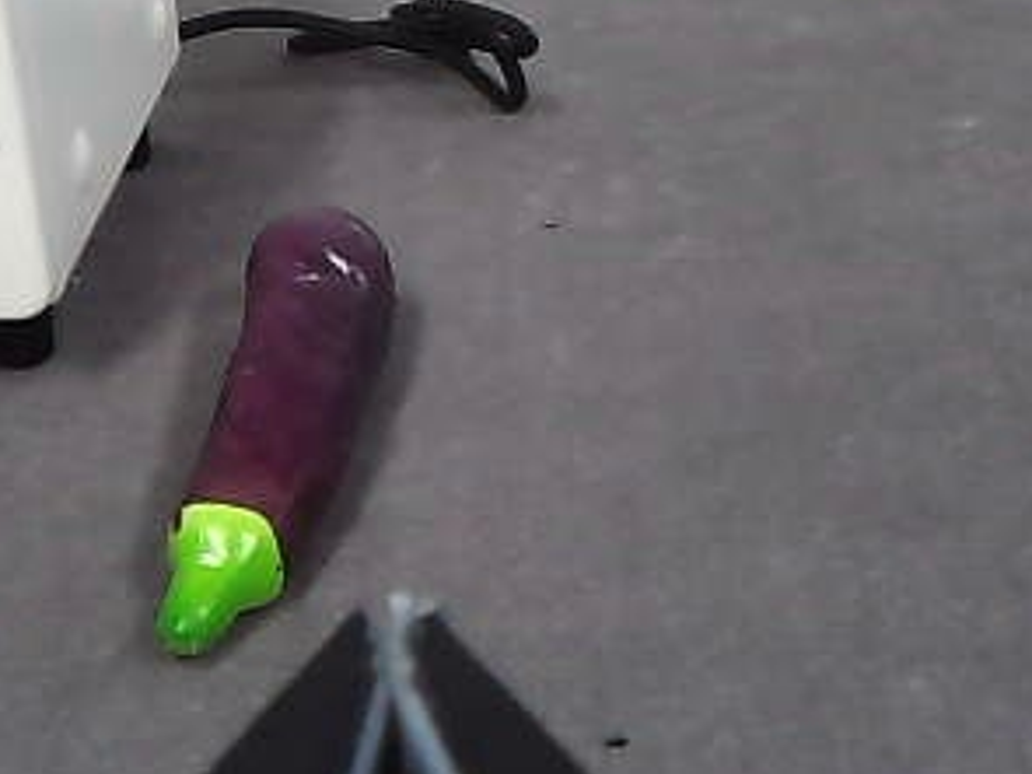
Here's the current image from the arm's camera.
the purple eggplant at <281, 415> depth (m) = 0.380
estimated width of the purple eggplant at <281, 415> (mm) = 34
